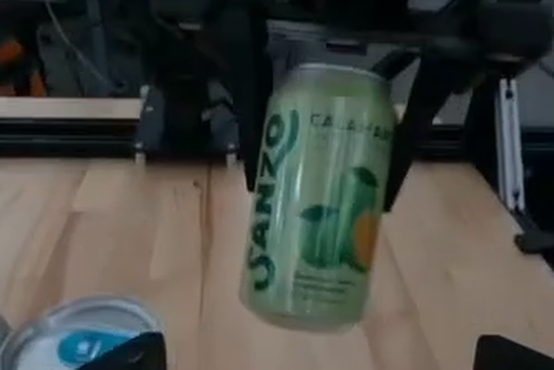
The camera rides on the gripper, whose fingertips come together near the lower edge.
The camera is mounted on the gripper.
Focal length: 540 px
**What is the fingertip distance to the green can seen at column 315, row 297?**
11.0cm

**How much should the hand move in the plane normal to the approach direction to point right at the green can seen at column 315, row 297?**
0.5cm right, 3.0cm down

